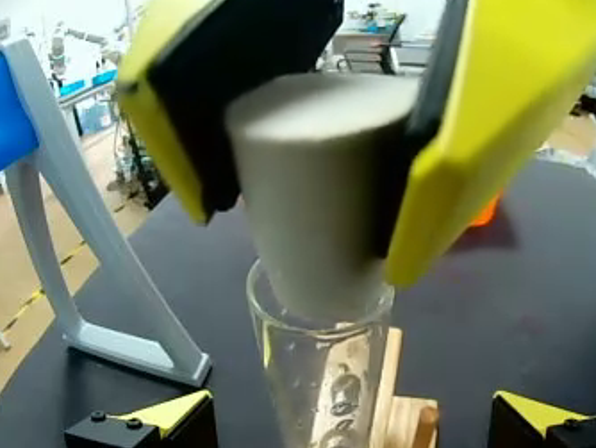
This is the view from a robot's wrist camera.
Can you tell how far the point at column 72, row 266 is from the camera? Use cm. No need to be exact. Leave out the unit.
183
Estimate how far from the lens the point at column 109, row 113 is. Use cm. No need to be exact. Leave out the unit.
439
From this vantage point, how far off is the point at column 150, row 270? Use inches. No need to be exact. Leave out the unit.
16
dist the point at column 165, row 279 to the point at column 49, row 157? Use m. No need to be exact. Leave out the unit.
0.23
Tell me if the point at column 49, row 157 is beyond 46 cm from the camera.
No.
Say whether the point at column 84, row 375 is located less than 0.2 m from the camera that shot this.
No.
